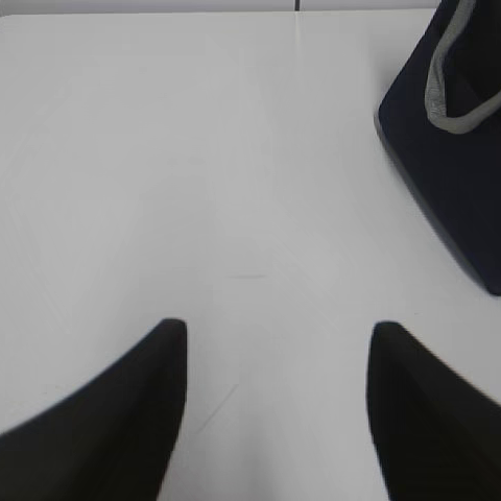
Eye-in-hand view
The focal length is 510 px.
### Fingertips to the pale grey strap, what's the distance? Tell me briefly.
Measured at the fingertips, my distance to the pale grey strap is 33.3 centimetres.

